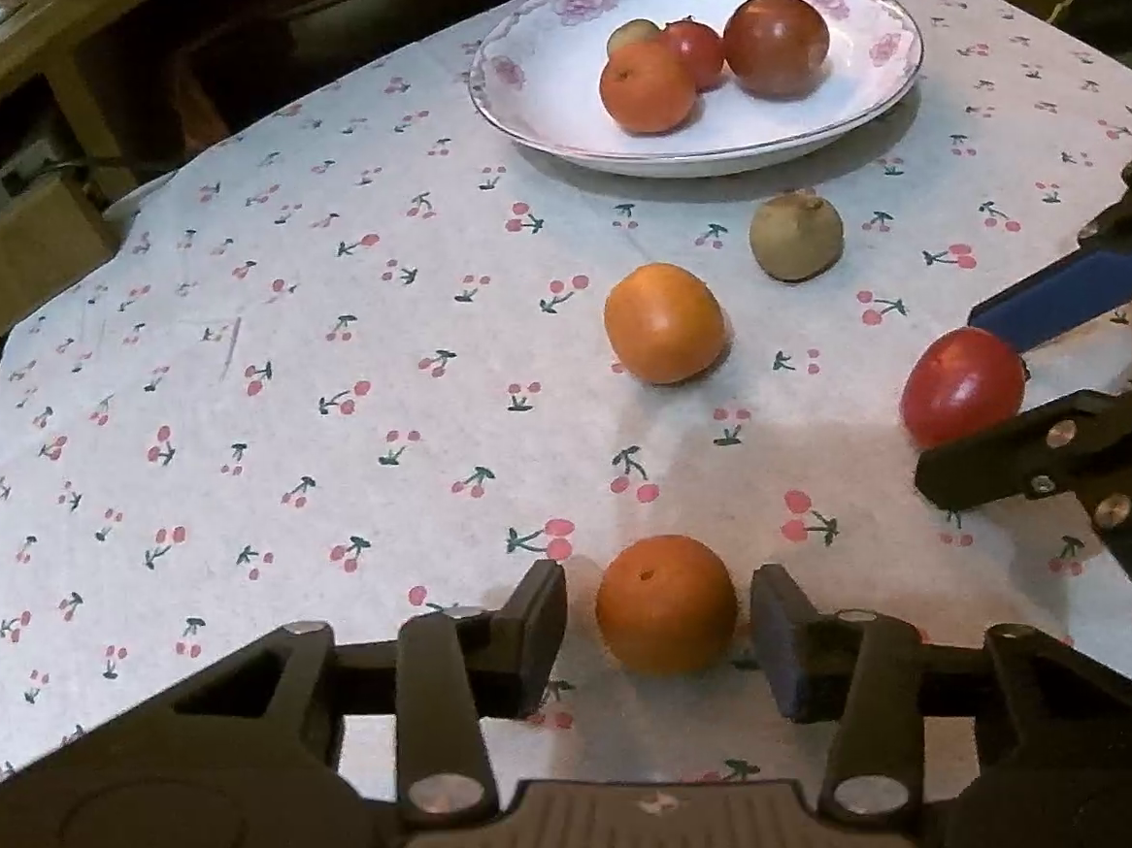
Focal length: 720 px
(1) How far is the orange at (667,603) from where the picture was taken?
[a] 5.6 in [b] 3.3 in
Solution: [a] 5.6 in
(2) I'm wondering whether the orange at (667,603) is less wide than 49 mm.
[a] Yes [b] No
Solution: [a] Yes
